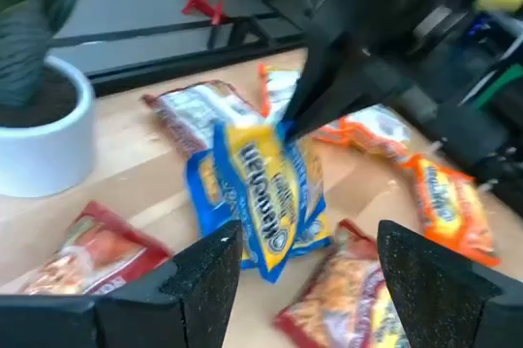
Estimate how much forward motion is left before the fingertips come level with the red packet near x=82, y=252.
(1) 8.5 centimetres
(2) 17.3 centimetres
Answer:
1
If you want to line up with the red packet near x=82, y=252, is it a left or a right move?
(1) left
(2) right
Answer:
1
